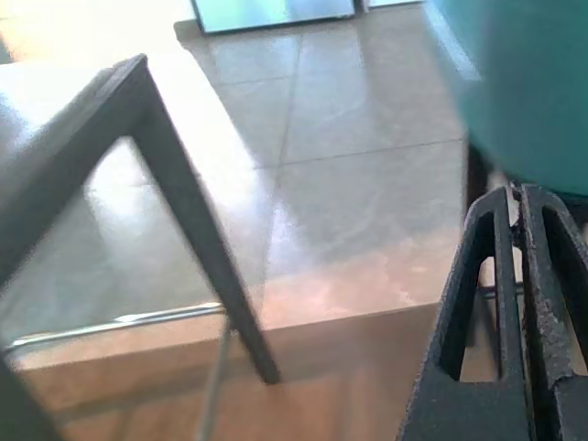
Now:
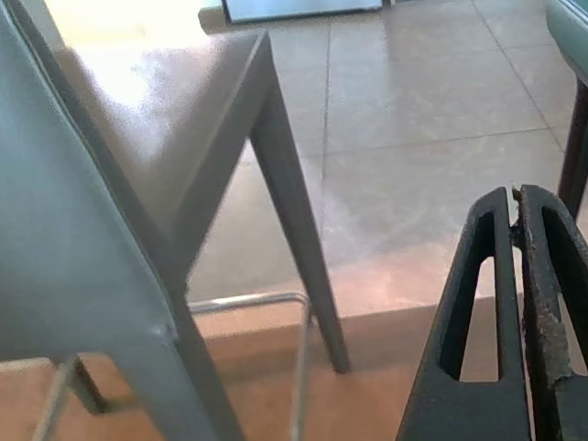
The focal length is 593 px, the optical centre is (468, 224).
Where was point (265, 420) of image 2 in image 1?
[191, 432]
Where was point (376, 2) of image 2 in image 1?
[348, 10]
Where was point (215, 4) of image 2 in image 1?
[190, 16]
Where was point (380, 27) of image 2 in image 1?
[351, 36]
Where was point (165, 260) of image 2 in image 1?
out of view
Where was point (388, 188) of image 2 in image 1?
[339, 198]
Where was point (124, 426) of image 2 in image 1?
out of view
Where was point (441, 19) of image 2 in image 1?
[412, 26]
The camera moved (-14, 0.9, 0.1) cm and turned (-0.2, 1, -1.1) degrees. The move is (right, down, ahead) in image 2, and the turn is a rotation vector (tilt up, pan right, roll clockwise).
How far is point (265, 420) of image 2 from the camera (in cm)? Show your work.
In image 1: (191, 432)
Lens distortion: small
Corrected for the turn = (191, 432) rotated by (0.2, -1, 1.1) degrees = (175, 426)
Parallax in x = 175 - 265 = -90 px
Pixels from centre = 175 - 468 = -293 px
Depth = (focal length × move right - pixels from centre × move ahead) / parallax = (593 × (-14) - (-293) × 0.1) / (-90) = (-8302 - (-29.3)) / (-90) = -8272.7 / (-90) = 91.9 cm
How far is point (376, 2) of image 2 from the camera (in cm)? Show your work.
In image 1: (348, 10)
Lens distortion: small
Corrected for the turn = (348, 10) rotated by (0.2, -1, 1.1) degrees = (341, 4)
Parallax in x = 341 - 376 = -35 px
Pixels from centre = 341 - 468 = -127 px
Depth = (focal length × move right - pixels from centre × move ahead) / parallax = (593 × (-14) - (-127) × 0.1) / (-35) = (-8302 - (-12.7)) / (-35) = -8289.3 / (-35) = 236.8 cm
